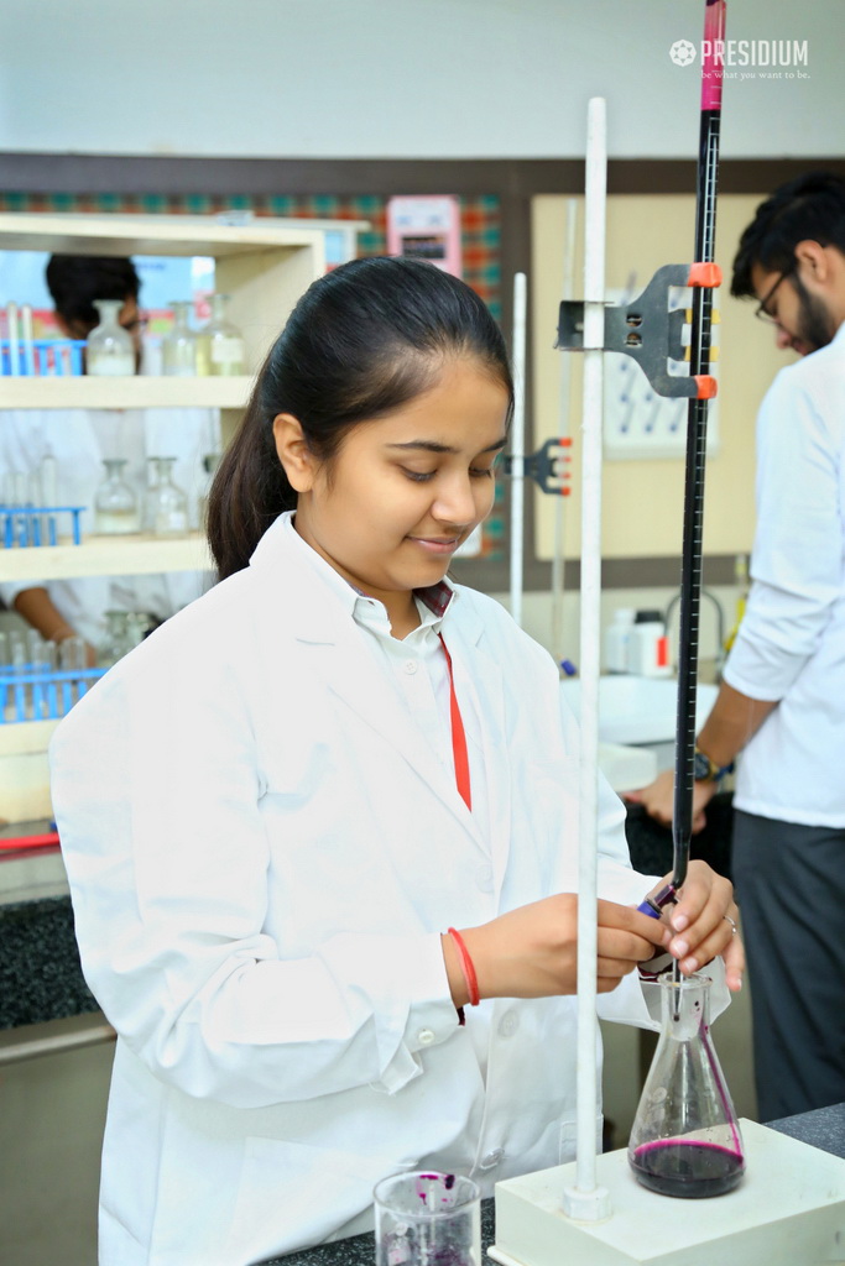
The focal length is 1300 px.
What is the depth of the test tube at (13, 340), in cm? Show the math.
Endpoints: (12, 303), (16, 376)
Actual size: about 12.2 cm
Size in pixels = sqrt((16 - 12)^2 + (376 - 303)^2) = 73 px
Distance = focal length * actual size / size in pixels = 1300 * 12.2 / 73 = 217.3 cm
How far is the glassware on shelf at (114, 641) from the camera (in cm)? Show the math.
Endpoints: (120, 610), (110, 666)
Actual size: about 10.6 cm
Size in pixels = sqrt((120 - 110)^2 + (666 - 610)^2) = 57 px
Distance = focal length * actual size / size in pixels = 1300 * 10.6 / 57 = 241.8 cm
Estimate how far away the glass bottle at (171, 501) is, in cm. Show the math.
Endpoints: (166, 457), (169, 536)
Actual size: about 14.7 cm
Size in pixels = sqrt((169 - 166)^2 + (536 - 457)^2) = 79 px
Distance = focal length * actual size / size in pixels = 1300 * 14.7 / 79 = 241.9 cm
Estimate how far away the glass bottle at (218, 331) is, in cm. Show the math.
Endpoints: (219, 294), (221, 376)
Actual size: about 15.0 cm
Size in pixels = sqrt((221 - 219)^2 + (376 - 294)^2) = 82 px
Distance = focal length * actual size / size in pixels = 1300 * 15.0 / 82 = 237.8 cm
